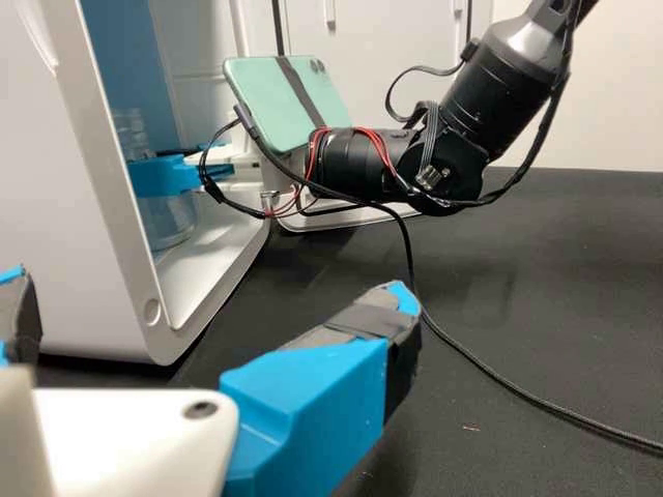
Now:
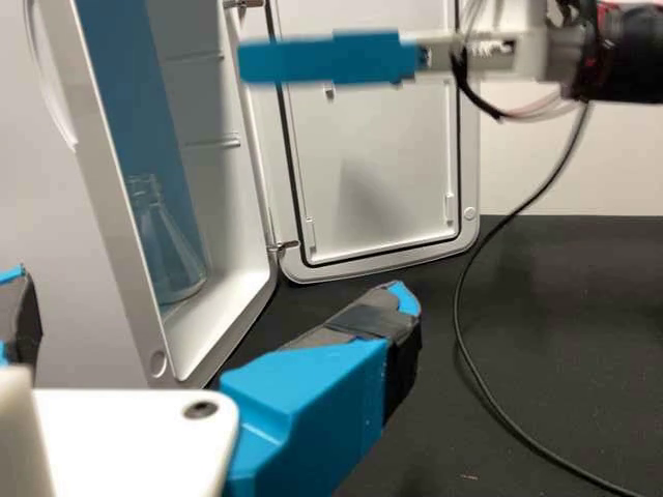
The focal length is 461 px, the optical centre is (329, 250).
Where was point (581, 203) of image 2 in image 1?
[581, 155]
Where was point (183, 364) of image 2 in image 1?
[177, 313]
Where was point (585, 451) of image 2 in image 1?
[586, 404]
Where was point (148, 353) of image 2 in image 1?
[142, 302]
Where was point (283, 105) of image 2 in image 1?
[279, 37]
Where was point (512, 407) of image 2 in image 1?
[512, 359]
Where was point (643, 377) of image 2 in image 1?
[643, 331]
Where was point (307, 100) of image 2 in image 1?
[305, 33]
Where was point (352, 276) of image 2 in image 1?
[347, 226]
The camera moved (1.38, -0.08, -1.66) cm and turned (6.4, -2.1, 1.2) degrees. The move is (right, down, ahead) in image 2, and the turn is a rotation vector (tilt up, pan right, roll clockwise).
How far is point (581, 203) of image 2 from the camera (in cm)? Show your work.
In image 1: (581, 155)
Lens distortion: small
Without the rotation = (581, 155) rotated by (-6.4, 2.1, -1.2) degrees = (597, 201)
Shift in x = 597 − 581 = 16 px
Pixels from centre = 597 − 329 = 268 px
Depth = (focal length × move right − pixels from centre × move ahead) / shift = (461 × 1.38 − 268 × (-1.66)) / 16 = (636.18 − (-444.88)) / 16 = 1081.06 / 16 = 67.6 cm
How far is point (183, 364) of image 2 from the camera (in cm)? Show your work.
In image 1: (177, 313)
Lens distortion: small
Without the rotation = (177, 313) rotated by (-6.4, 2.1, -1.2) degrees = (194, 369)
Shift in x = 194 − 183 = 11 px
Pixels from centre = 194 − 329 = -135 px
Depth = (focal length × move right − pixels from centre × move ahead) / shift = (461 × 1.38 − (-135) × (-1.66)) / 11 = (636.18 − 224.1) / 11 = 412.08 / 11 = 37.5 cm
